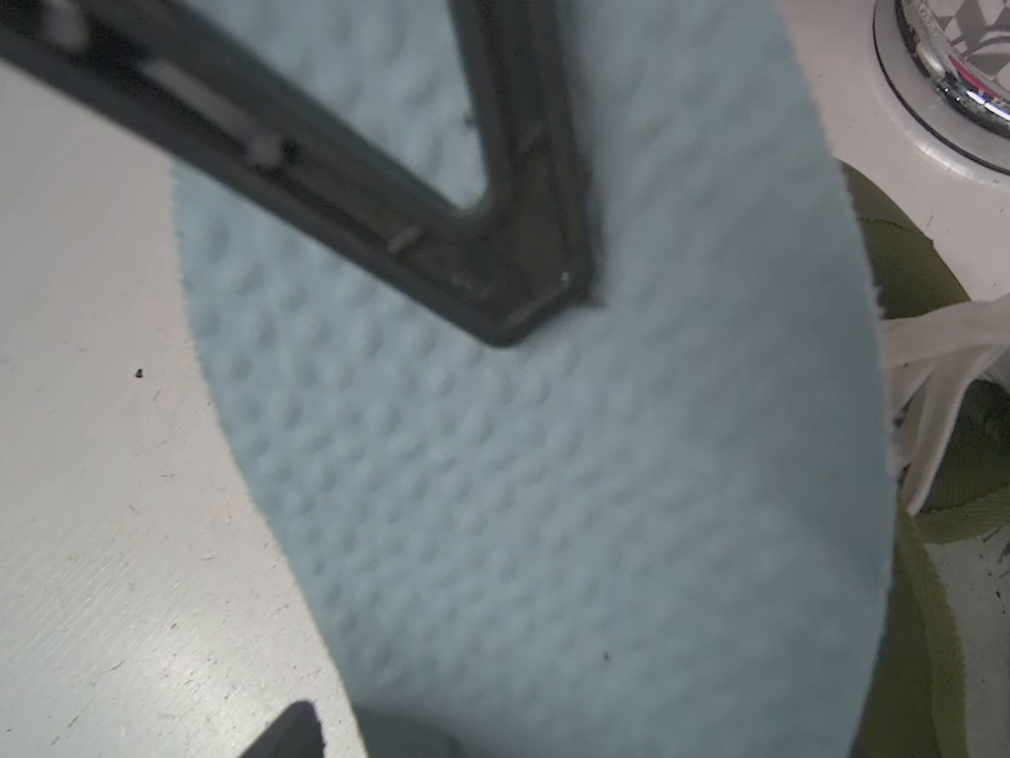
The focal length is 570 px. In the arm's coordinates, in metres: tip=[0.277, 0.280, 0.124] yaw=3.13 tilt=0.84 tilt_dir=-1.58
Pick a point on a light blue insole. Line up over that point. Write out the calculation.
Light blue insole: pixel (532, 483)
Where the gripper would land: (501, 673)
Offset right in the image ≈ 0.000 m
Offset up in the image ≈ 0.027 m
Image right, in the arm's axes = (cos(yaw), sin(yaw)) = (cos(3.13), sin(3.13)) = (-1.000, 0.012)
Image up, in the arm's axes = (-sin(yaw), cos(yaw)) = (-0.012, -1.000)
Move = offset right × image right + offset up × image up = 0.000 × (-1.000, 0.012) + 0.027 × (-0.012, -1.000) = (0.000, -0.027) m
New position = tip + move = (0.277, 0.280) + (0.000, -0.027) = (0.277, 0.253) m
Length of the move = √(0.000² + (-0.027)²) = 0.027 m
Lined up already (within 0.02 m)? 0.027 ≥ 0.02, so no
